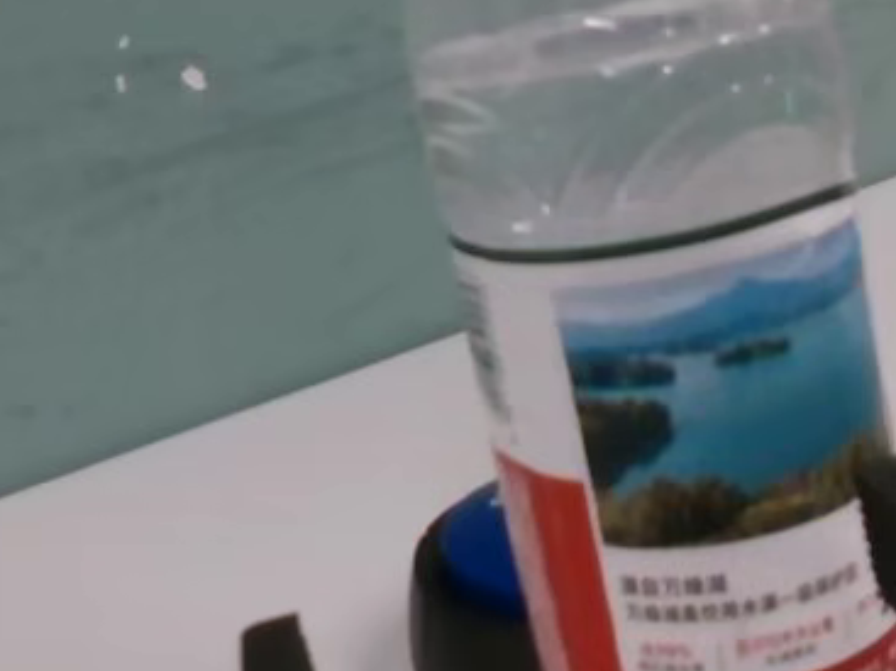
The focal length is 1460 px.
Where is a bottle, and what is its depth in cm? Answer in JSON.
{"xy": [635, 91], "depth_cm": 20.0}
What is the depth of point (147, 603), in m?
0.416
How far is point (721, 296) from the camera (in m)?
0.204
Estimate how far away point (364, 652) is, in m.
0.364
